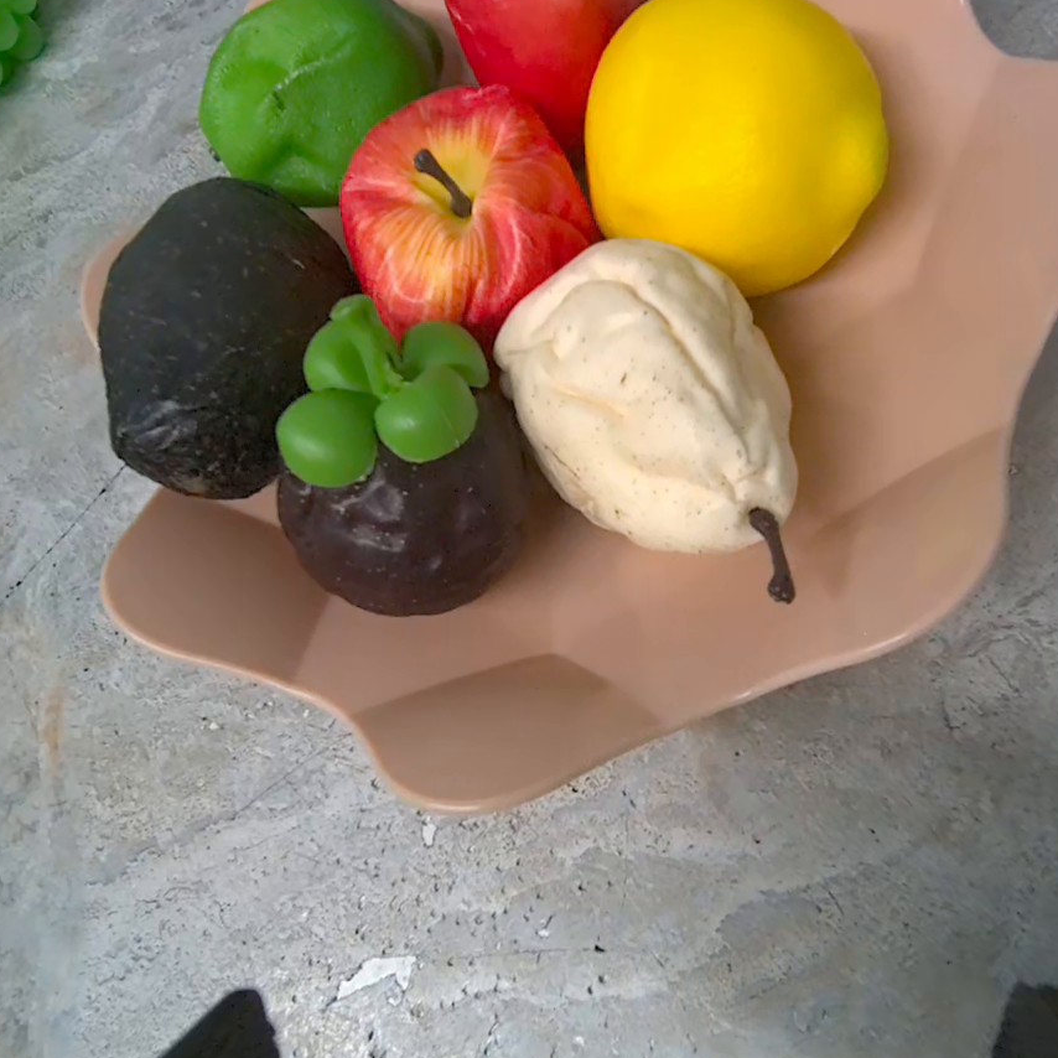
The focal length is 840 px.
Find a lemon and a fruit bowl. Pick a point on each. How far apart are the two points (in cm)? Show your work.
Lemon: at (736, 131), depth ≈ 18.5 cm
Fruit bowl: at (612, 643), depth ≈ 19.7 cm
Gap in the image plane ≈ 11.1 cm
Depth gap = 19.7 - 18.5 = 1.2 cm
Distance = √(gap in the image plane² + depth gap²) = √(11.1² + 1.2²) = 11.2 cm
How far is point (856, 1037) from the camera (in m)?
0.187
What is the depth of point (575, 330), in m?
0.177
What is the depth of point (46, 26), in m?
0.399
